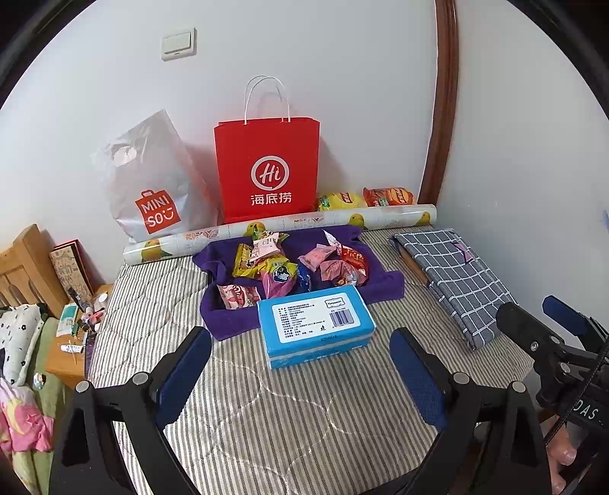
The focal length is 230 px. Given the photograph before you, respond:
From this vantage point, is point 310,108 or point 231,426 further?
point 310,108

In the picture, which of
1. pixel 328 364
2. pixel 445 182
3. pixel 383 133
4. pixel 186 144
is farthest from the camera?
pixel 445 182

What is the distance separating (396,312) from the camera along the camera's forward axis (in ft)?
1.33

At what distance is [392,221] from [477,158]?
382 mm

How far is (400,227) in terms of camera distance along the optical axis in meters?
0.64

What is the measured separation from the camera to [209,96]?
0.44m

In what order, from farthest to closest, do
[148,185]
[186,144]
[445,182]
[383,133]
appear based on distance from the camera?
[445,182] → [383,133] → [186,144] → [148,185]

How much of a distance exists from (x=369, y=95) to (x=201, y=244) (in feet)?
2.02

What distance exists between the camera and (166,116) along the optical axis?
35.7 centimetres

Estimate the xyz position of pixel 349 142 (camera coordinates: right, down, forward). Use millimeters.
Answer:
(144, -360, 616)

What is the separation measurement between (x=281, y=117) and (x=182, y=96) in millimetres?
271

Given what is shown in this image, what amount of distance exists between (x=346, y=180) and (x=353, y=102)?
0.25 meters

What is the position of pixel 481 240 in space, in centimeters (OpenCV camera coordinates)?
(58.4, -7.7, 58.6)

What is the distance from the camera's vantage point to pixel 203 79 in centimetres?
40.3

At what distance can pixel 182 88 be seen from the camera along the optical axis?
0.40m

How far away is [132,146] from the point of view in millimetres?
311

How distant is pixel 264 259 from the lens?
0.40 m

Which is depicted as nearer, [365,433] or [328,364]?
[365,433]

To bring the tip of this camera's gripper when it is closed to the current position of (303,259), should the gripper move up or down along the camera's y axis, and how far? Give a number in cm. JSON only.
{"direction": "up", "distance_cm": 4.6}

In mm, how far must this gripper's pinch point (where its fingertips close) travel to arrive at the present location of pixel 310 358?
220

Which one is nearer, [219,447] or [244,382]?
[219,447]

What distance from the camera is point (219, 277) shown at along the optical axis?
42.9 centimetres

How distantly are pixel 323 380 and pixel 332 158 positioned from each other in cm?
58.6

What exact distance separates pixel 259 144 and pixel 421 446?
608mm

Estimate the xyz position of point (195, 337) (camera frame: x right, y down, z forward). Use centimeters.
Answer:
(-4.7, 3.3, 9.5)

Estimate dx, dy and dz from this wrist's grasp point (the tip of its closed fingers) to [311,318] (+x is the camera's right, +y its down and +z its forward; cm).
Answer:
(1.6, 4.0, 19.1)

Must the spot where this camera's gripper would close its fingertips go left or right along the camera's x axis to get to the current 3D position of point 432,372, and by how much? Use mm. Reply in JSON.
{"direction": "right", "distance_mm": 49}
